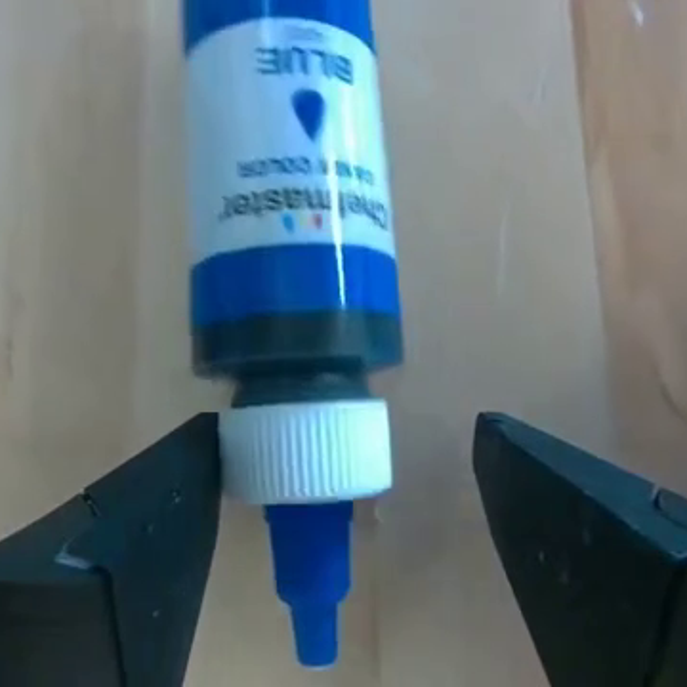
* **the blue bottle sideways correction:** left by 1.2 cm
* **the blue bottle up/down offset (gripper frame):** up by 3.0 cm
